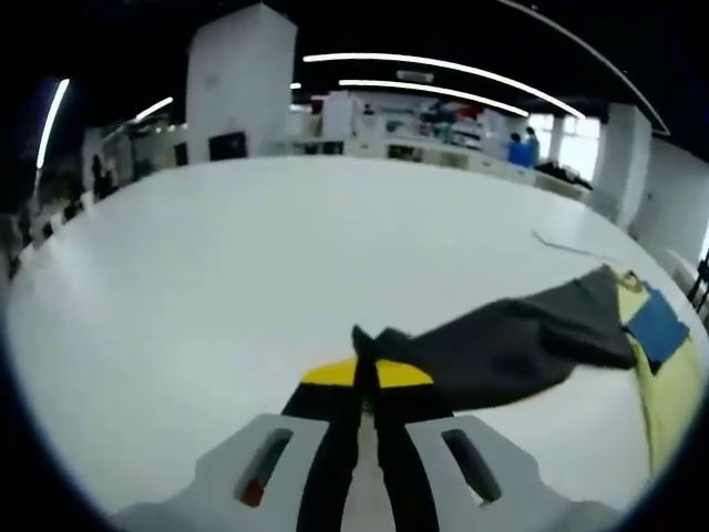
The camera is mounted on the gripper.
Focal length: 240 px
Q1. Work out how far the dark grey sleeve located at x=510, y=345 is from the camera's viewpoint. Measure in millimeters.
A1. about 132 millimeters

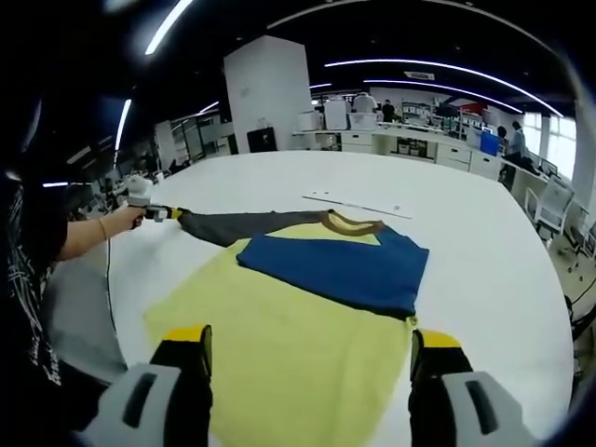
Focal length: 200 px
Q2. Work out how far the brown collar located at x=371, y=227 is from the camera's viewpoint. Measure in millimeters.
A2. about 373 millimeters

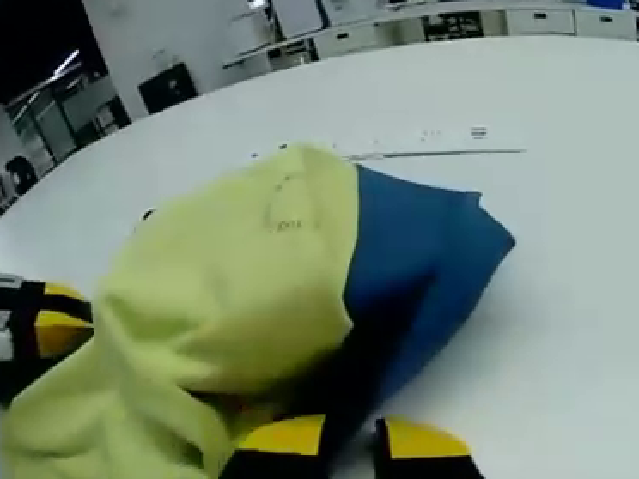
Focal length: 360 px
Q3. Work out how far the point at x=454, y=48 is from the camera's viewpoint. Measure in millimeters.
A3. about 624 millimeters

